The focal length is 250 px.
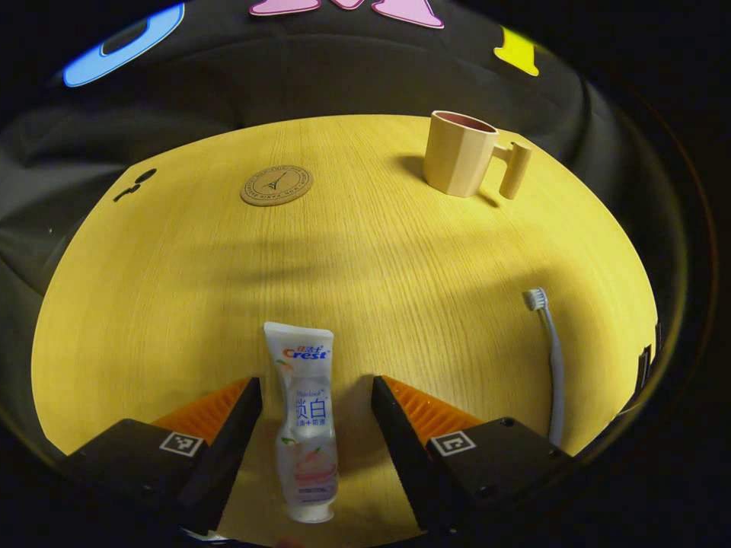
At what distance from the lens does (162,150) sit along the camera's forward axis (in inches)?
13.77

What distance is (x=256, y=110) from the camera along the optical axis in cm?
36.5

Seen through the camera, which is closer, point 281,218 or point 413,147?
point 281,218

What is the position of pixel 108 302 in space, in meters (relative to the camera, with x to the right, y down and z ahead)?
(-0.271, 0.035, 0.149)

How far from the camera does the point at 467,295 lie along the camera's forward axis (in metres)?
0.195

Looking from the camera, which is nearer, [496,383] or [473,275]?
[496,383]

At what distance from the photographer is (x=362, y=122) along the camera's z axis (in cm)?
41.4

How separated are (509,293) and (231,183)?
14.13 inches

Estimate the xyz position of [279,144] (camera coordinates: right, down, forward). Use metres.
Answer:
(-0.133, -0.254, 0.341)

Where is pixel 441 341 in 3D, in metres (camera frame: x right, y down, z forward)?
(0.059, 0.056, 0.171)

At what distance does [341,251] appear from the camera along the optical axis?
21.1 cm

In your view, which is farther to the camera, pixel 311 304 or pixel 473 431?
pixel 311 304

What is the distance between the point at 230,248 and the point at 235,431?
0.609 ft

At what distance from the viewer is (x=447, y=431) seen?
81 mm

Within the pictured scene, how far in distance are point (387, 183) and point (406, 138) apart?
185mm

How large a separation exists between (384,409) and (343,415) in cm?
3.6

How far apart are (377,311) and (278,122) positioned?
20.21 inches

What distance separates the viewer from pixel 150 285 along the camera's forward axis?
0.559ft

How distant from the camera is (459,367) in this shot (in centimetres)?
16.0

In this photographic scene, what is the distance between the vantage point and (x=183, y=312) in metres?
0.162

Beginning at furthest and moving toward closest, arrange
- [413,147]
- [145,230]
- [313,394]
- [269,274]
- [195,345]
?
[413,147], [145,230], [269,274], [195,345], [313,394]

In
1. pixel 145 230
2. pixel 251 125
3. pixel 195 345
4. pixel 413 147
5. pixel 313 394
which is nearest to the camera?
pixel 313 394

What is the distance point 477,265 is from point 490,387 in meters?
0.122
